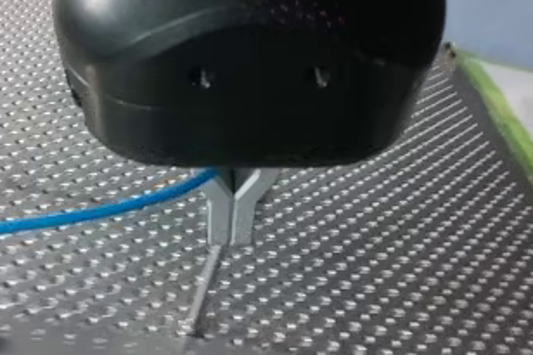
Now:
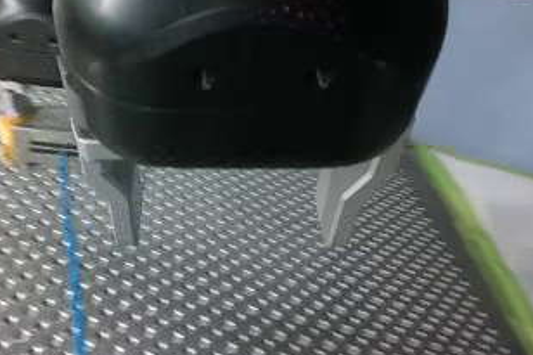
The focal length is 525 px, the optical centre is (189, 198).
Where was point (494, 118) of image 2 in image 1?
[529, 29]
